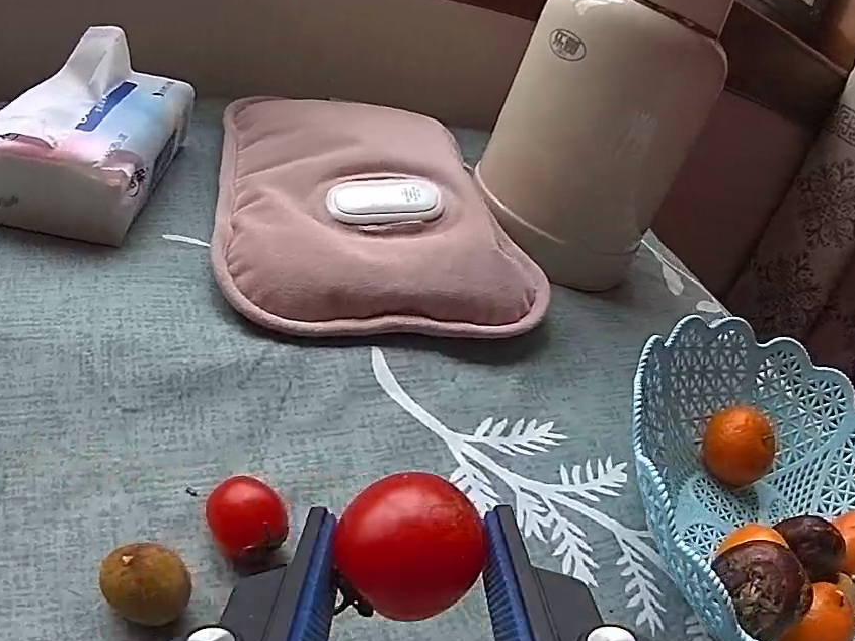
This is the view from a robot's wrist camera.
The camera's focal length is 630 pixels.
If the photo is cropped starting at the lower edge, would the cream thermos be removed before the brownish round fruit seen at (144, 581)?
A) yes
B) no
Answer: B
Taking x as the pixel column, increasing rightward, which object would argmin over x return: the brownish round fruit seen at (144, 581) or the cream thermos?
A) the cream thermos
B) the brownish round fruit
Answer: B
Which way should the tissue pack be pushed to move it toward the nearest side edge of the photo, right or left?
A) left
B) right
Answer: A
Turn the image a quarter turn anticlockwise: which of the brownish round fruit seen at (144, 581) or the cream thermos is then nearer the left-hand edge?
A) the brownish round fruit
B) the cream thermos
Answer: B
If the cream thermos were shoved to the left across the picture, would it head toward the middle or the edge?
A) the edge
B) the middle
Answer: B
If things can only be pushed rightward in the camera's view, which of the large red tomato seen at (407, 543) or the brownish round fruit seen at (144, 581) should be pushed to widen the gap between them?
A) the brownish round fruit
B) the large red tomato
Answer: B
